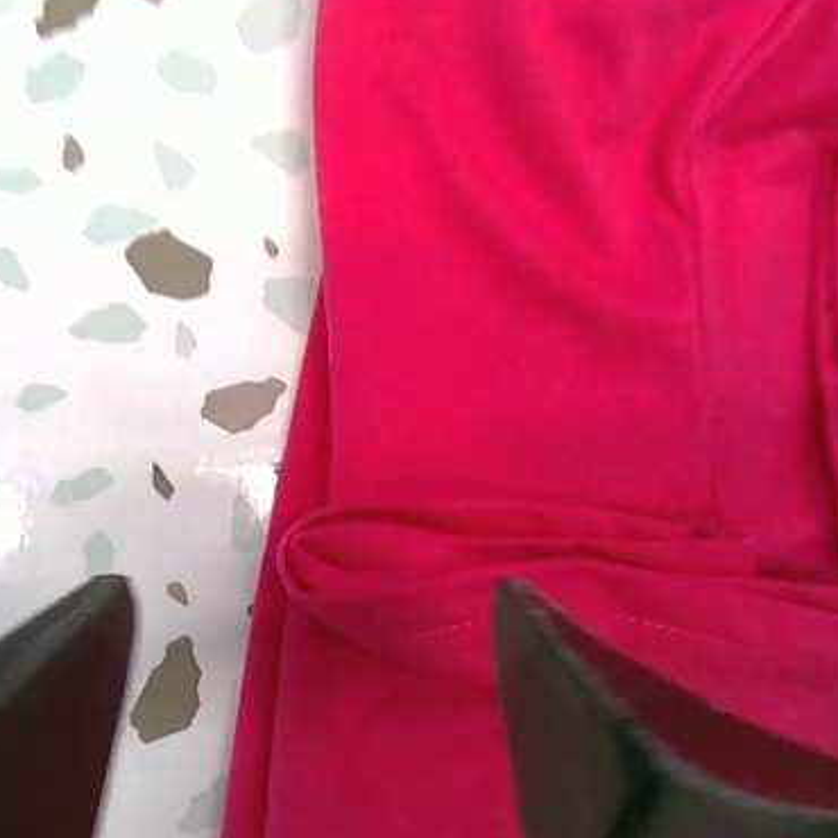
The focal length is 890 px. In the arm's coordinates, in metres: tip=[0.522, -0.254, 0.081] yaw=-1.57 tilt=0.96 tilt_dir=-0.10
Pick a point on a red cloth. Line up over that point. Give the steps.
Red cloth: at (694, 182)
Spot straight below the gripper: (284, 585)
Gap right in the picture ≈ 0.105 m
Gap up in the picture ≈ 0.103 m
Picture right, in the arm's axes = (cos(yaw), sin(yaw)) = (cos(-1.57), sin(-1.57)) = (0.001, -1.000)
Picture up, in the arm's axes = (-sin(yaw), cos(yaw)) = (1.000, 0.001)
Move = gap right * picture right + gap up * picture up = 0.105 * (0.001, -1.000) + 0.103 * (1.000, 0.001) = (0.103, -0.105) m
New position = tip + move = (0.522, -0.254) + (0.103, -0.105) = (0.625, -0.359) m
Distance to move = sqrt(0.103^2 + (-0.105)^2) = 0.147 m
Already lined up (within 0.02 m)? 0.147 >= 0.02, so no
